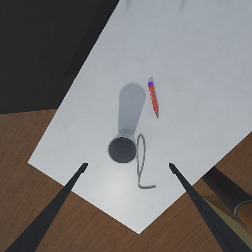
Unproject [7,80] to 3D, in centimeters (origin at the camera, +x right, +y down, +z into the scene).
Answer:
(-48.5, -18.5, 45.2)

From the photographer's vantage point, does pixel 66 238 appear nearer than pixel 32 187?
No

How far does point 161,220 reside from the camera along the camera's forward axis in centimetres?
129.5

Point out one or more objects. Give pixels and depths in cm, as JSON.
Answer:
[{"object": "marker", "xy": [153, 98], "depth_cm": 31.5}, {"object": "cup", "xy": [123, 147], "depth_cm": 33.3}]

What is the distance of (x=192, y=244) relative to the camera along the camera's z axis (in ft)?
4.407

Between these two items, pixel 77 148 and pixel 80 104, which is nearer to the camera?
pixel 80 104

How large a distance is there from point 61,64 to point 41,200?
1.594 m

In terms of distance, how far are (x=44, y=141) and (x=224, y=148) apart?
1.942ft

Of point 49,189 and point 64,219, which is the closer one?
point 49,189

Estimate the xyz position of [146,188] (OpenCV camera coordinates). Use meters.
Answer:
(0.071, 0.221, 0.392)

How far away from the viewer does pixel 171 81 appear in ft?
1.033

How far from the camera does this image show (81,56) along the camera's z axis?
753mm

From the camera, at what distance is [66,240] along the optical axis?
1468 millimetres

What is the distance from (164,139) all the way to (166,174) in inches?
5.18

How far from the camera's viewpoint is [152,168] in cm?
37.9

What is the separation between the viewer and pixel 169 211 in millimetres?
1261

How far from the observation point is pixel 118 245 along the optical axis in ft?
4.678

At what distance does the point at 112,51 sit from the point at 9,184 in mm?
1918
